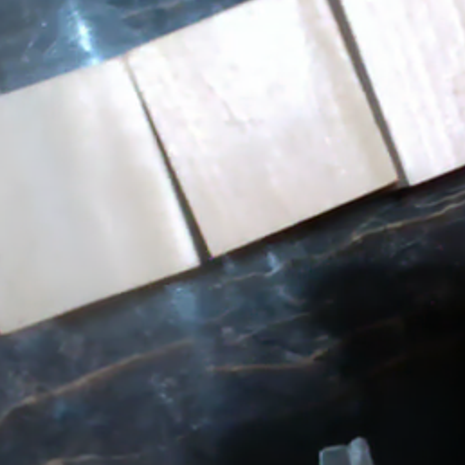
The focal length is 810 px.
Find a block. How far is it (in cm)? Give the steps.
Location: (247, 76)
Opposite edges: (220, 12), (305, 219)
Apparent size = sqrt((305 - 220)**2 + (219 - 12)**2) = 224 px
Real size ~ 6.0 cm
Depth = focal length * real size / apparent size = 810 * 6.0 / 224 = 21.7 cm
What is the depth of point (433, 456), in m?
0.30
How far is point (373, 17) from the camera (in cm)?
22.7
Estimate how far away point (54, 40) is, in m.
0.27
